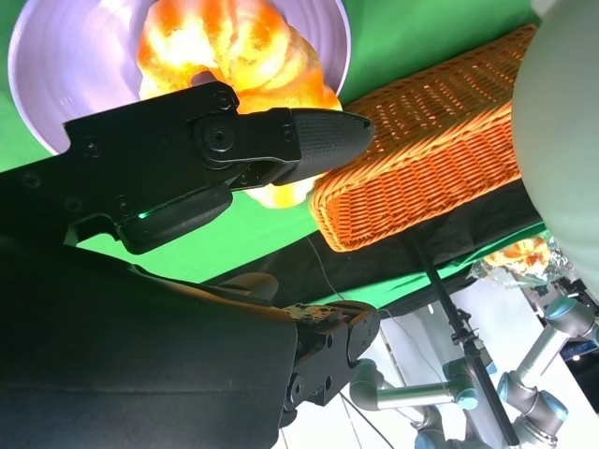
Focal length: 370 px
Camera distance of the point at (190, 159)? 8 centimetres
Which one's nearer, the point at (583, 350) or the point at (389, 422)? the point at (389, 422)
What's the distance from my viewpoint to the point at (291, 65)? 20 centimetres
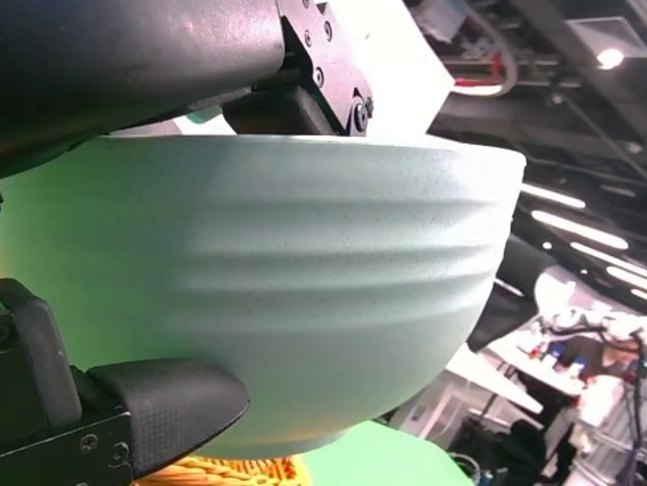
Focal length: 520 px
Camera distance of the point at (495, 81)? 495 centimetres
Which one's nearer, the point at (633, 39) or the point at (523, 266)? the point at (523, 266)
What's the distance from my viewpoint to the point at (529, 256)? 196 centimetres
